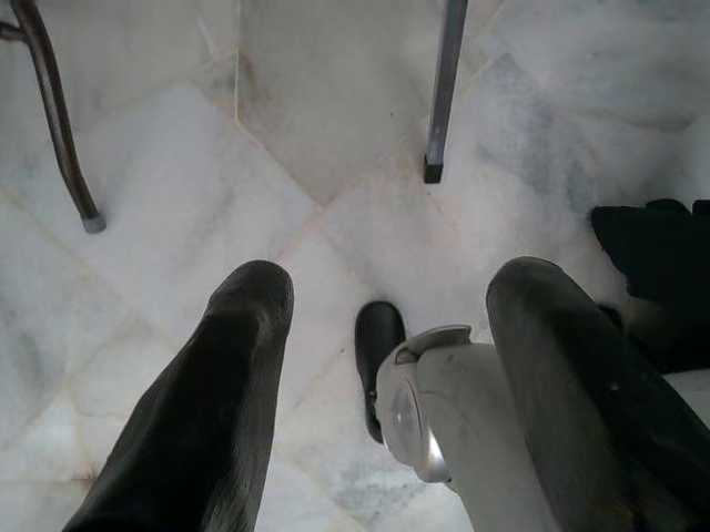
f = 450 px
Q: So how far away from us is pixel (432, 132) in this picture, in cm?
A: 55.0 centimeters.
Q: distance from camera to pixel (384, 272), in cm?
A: 62.6 centimeters.
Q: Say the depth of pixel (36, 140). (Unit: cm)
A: 60.2 centimeters.
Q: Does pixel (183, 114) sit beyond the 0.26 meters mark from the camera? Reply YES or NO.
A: YES.
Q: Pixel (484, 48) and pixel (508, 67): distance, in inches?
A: 1.7 inches.
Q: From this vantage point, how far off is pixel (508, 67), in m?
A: 0.620 meters.
